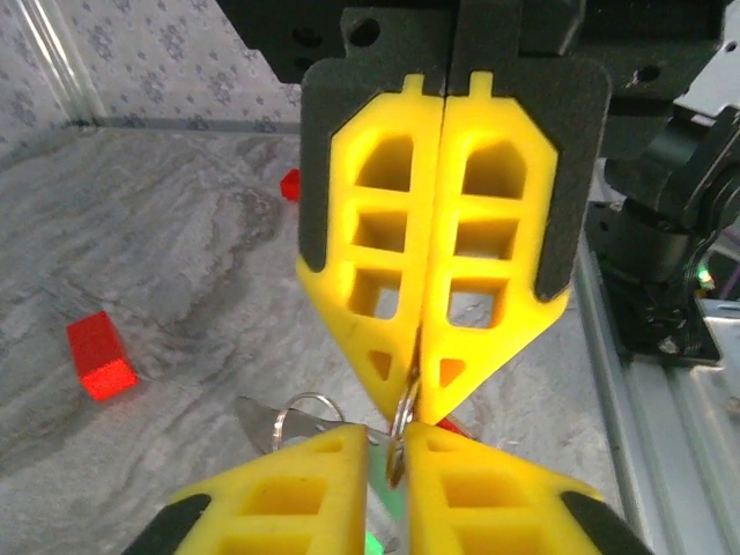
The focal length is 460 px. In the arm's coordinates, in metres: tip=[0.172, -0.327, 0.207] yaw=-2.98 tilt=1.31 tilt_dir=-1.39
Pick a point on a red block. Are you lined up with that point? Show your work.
Red block: at (106, 375)
Going straight down, the gripper lands at: (382, 448)
Gap right in the picture ≈ -0.200 m
Gap up in the picture ≈ 0.144 m
Picture right, in the arm's axes = (cos(yaw), sin(yaw)) = (cos(-2.98), sin(-2.98)) = (-0.987, -0.161)
Picture up, in the arm's axes = (-sin(yaw), cos(yaw)) = (0.161, -0.987)
Move = gap right * picture right + gap up * picture up = -0.200 * (-0.987, -0.161) + 0.144 * (0.161, -0.987) = (0.221, -0.110) m
Goal = tip + move = (0.172, -0.327) + (0.221, -0.110) = (0.393, -0.437) m
Distance to move = sqrt(0.221^2 + (-0.110)^2) = 0.247 m
Lined up (within 0.02 m)? 0.247 >= 0.02, so no
